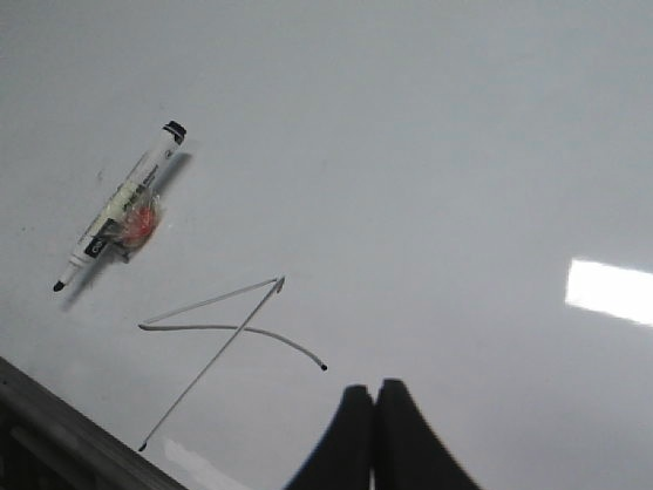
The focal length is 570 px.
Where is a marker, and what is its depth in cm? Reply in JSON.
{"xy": [152, 163], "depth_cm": 40.3}
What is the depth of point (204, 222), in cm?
38.7
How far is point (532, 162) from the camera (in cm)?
32.4
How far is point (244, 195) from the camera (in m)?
0.386
